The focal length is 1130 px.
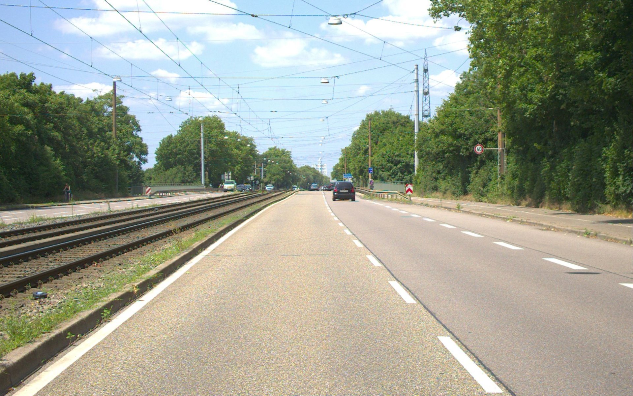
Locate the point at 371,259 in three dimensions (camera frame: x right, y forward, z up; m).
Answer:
(1.09, 21.39, -1.24)

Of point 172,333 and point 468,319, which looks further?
point 468,319

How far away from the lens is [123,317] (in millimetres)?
12485

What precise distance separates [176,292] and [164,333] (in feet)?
13.4

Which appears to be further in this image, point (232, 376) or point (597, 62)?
point (597, 62)

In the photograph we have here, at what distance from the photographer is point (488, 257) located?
73.3 ft

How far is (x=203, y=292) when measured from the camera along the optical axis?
15213 mm

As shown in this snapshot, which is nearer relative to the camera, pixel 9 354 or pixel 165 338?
pixel 9 354

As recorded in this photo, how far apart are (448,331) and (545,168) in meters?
48.4

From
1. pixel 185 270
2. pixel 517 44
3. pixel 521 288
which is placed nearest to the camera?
pixel 521 288

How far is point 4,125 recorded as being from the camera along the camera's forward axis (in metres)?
74.8

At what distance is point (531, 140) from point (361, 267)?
45.3m

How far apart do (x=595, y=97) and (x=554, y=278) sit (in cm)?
2808

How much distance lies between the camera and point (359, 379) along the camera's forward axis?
28.5ft

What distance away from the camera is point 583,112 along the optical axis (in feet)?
158

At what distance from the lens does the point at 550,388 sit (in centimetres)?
842

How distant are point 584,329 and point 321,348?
3151 millimetres

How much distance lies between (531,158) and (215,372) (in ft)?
186

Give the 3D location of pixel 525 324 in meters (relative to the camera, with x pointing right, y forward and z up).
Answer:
(2.26, 12.12, -1.39)

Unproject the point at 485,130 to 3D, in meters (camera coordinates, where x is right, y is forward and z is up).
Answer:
(11.57, 76.36, 4.28)

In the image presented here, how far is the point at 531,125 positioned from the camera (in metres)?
60.4

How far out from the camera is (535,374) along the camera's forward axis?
29.1ft

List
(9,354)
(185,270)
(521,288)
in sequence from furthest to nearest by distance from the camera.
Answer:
1. (185,270)
2. (521,288)
3. (9,354)
